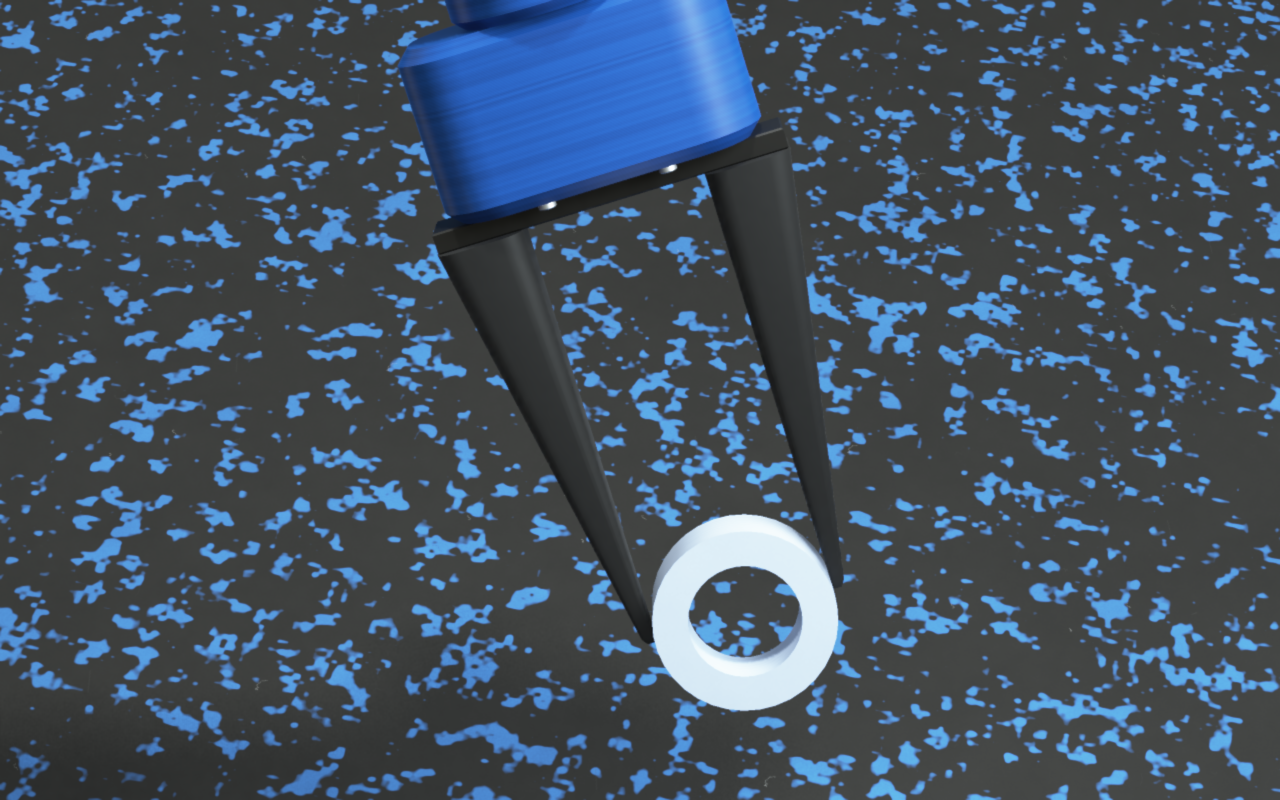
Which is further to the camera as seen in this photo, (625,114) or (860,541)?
(860,541)

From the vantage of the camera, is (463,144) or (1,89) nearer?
(463,144)

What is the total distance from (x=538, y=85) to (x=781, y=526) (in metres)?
0.147

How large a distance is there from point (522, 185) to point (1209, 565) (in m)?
0.513

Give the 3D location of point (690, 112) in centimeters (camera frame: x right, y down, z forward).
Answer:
(1.3, -7.7, 97.9)

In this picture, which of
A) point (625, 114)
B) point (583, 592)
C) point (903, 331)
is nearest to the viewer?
point (625, 114)

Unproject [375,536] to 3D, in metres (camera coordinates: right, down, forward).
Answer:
(-0.101, 0.052, 1.399)

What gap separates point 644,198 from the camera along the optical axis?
1.573 m

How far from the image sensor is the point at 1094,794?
1316 millimetres

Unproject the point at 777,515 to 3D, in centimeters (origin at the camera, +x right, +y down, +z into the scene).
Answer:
(5.3, 4.5, 142.1)

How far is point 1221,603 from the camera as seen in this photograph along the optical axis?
1398 mm

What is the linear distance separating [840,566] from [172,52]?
2.280 ft

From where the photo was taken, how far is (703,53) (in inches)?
38.51

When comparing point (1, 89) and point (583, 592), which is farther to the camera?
point (1, 89)

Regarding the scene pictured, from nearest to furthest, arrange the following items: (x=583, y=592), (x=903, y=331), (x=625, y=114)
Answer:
(x=625, y=114) < (x=583, y=592) < (x=903, y=331)

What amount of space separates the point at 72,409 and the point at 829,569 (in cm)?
50.5

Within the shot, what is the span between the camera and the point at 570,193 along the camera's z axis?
38.85 inches

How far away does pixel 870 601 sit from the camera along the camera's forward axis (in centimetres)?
138.7

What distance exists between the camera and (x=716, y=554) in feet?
3.341

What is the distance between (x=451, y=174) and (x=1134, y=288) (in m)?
0.615

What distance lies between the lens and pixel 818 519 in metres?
1.020

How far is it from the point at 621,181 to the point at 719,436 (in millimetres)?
468

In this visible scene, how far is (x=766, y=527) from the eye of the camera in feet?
3.360
